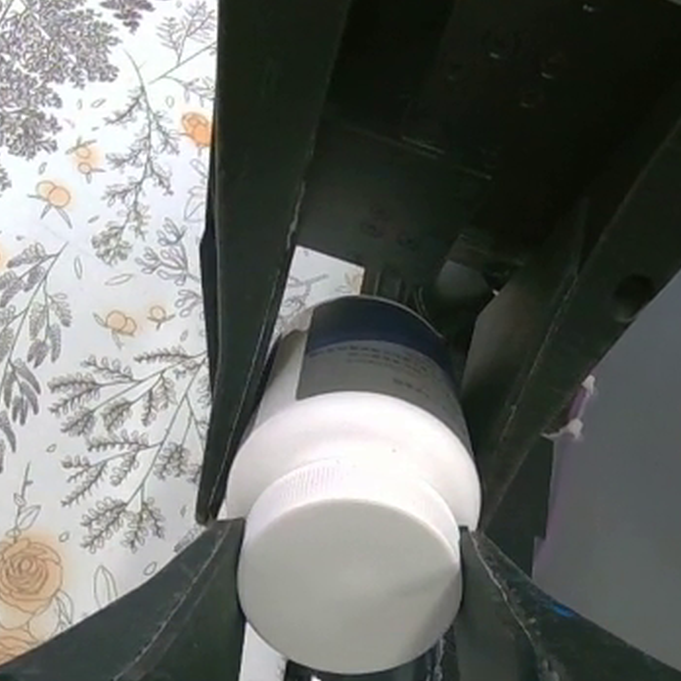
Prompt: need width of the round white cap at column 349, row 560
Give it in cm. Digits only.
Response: 3.7

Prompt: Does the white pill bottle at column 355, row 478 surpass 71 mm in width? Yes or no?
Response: no

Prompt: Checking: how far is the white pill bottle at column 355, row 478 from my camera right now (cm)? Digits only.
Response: 12.6

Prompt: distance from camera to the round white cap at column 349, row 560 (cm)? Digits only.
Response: 12.7

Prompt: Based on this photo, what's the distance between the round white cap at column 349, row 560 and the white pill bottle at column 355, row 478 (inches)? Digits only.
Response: 0.5

